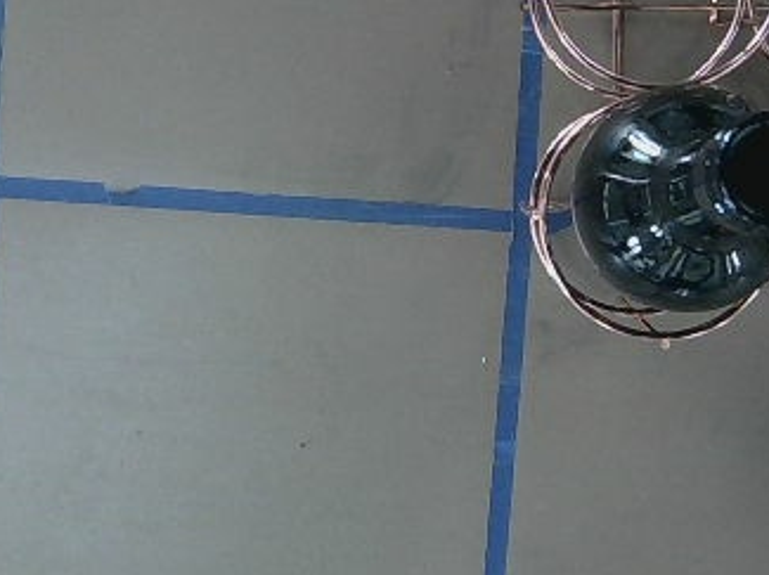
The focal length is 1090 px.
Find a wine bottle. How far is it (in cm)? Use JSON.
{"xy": [699, 190], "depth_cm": 27.0}
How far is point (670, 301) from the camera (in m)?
0.341
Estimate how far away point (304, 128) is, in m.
0.497
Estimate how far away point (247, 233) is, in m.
0.499
